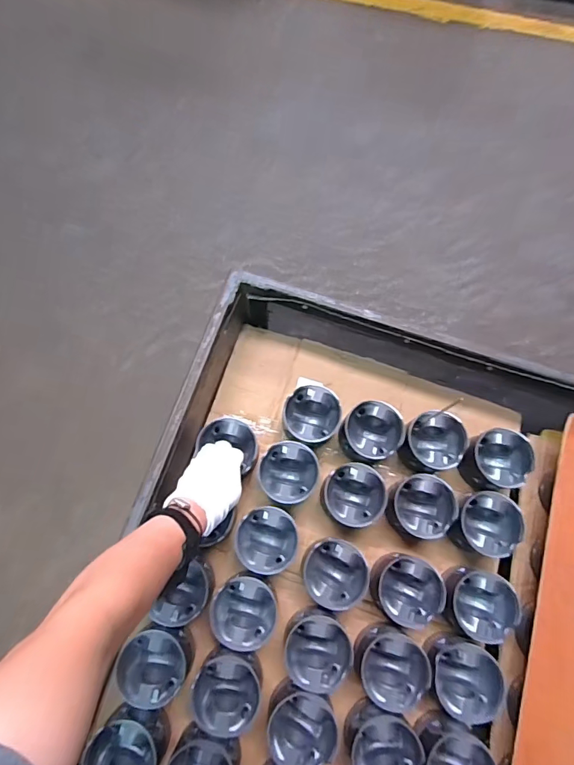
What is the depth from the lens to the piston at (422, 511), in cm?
65.7
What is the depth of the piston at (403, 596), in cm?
62.3
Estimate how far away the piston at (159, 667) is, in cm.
60.3
